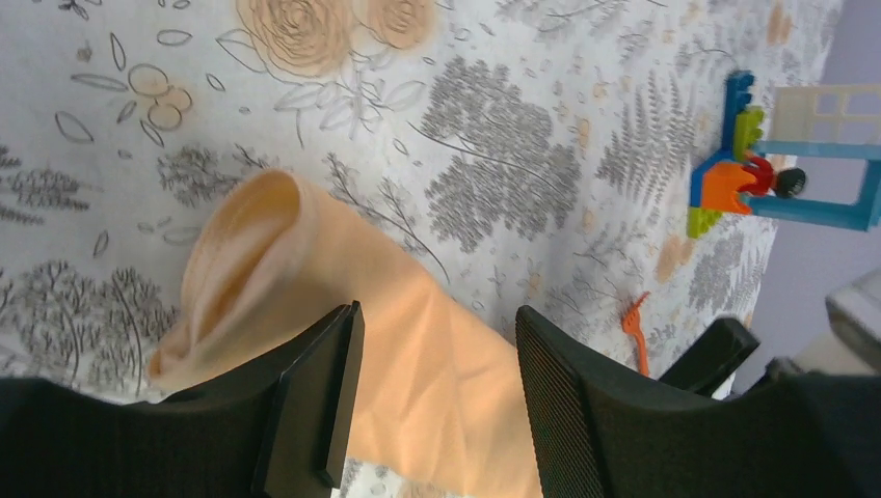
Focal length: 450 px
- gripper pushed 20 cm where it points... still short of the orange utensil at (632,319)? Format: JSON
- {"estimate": false}
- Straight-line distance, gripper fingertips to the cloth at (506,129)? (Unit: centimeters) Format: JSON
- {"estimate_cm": 11.5}
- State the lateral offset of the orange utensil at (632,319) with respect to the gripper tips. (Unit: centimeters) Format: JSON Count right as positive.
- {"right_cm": 16.1}
